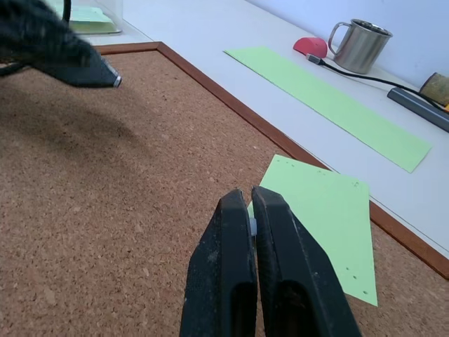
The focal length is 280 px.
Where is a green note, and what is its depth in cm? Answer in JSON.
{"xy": [398, 145], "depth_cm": 33.0}
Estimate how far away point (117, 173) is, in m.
0.18
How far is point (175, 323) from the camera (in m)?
0.12
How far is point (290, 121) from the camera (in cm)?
30.5
